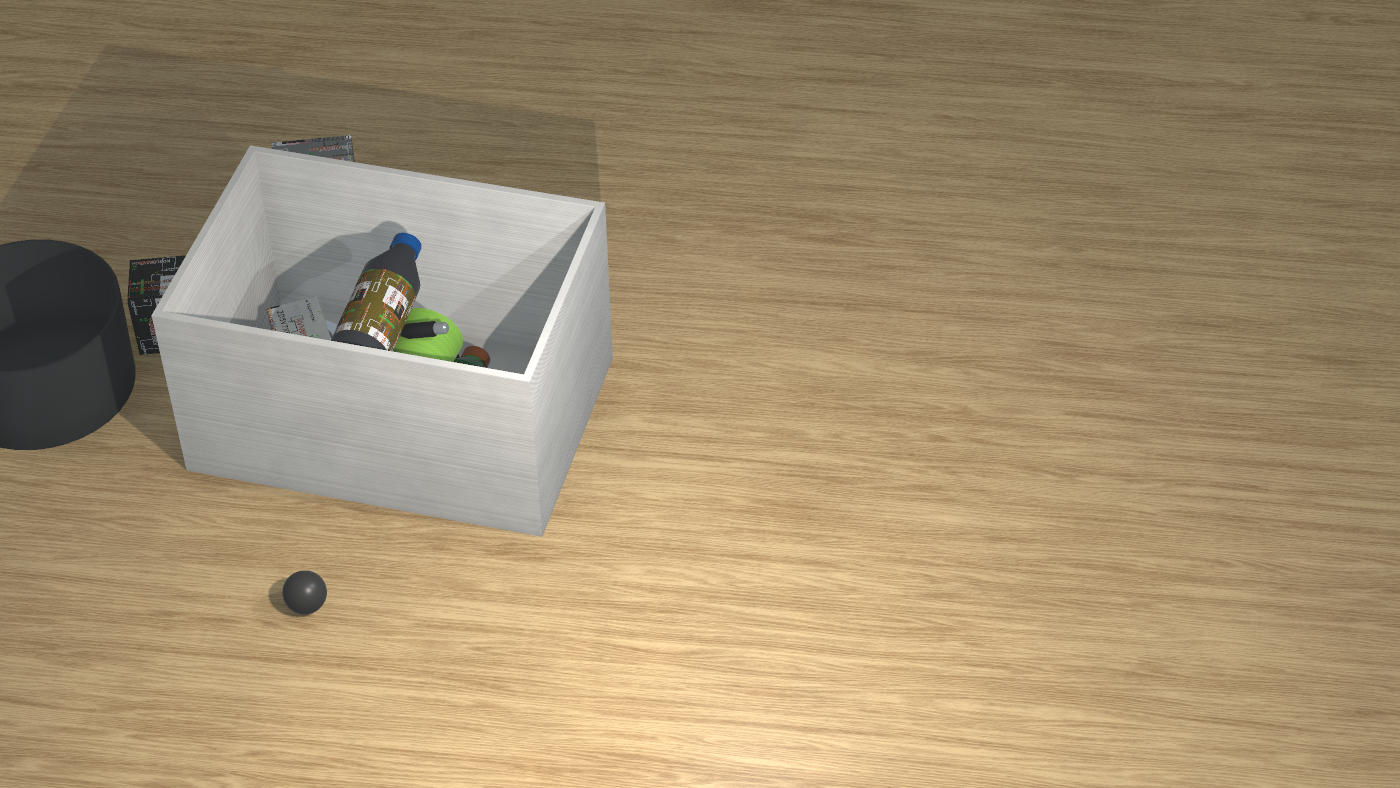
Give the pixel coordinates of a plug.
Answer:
[424,329]

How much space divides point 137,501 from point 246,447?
12.9 centimetres

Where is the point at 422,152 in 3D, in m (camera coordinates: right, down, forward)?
(-0.321, -0.280, 2.986)

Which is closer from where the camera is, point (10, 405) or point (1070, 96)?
point (10, 405)

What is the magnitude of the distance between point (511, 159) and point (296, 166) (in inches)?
15.02

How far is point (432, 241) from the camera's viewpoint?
267.9 centimetres

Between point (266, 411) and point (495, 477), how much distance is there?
9.31 inches

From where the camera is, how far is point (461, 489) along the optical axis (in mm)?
2550

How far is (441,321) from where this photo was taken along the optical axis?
2594 mm

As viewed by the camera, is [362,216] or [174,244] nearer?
[362,216]

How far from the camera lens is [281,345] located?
246.5 centimetres

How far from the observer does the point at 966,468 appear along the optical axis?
8.625 feet

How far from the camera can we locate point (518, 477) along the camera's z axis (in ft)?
8.252

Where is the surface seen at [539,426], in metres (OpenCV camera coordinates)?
(-0.154, 0.031, 2.481)

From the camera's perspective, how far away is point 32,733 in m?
2.407

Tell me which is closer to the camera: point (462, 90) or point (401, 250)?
point (401, 250)

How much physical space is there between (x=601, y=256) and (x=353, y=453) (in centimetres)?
32.0

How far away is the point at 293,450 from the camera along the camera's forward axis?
2.573 m
